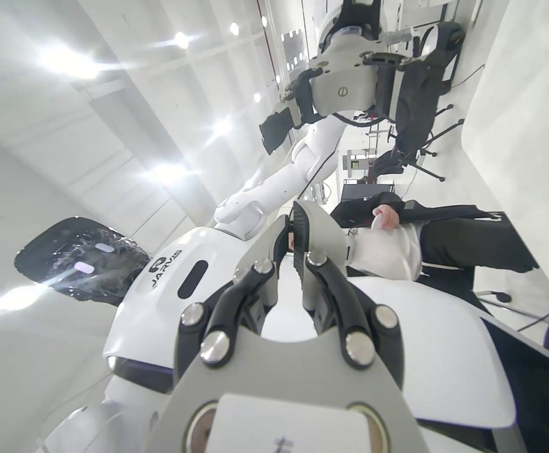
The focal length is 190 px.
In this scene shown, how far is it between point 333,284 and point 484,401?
33.0 cm

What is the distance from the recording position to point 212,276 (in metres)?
0.350

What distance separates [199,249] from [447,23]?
3177mm

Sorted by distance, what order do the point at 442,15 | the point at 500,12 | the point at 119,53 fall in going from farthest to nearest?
the point at 119,53, the point at 442,15, the point at 500,12

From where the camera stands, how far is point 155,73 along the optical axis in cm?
394.2

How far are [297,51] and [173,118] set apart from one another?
415.2 centimetres

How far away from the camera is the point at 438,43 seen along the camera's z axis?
2.022 meters

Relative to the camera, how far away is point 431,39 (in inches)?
83.66

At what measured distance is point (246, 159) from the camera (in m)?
5.931

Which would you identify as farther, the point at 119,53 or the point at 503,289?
the point at 119,53

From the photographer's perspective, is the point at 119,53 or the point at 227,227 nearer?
the point at 227,227

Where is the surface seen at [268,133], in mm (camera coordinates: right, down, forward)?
(-20, -70, 171)

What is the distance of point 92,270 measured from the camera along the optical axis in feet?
1.358

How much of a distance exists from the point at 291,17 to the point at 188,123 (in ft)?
13.545

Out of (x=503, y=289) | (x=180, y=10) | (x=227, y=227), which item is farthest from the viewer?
(x=180, y=10)

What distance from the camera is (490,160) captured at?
0.327 meters

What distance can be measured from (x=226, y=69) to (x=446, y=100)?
507.2 centimetres

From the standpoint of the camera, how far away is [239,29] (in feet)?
16.757

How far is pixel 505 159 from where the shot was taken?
29.1 centimetres

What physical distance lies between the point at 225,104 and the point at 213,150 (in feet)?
4.268

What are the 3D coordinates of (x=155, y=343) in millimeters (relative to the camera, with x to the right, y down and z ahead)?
(-205, 199, 290)

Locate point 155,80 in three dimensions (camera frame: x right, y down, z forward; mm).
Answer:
(-2813, -2729, 3968)

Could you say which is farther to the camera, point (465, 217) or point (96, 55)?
point (96, 55)
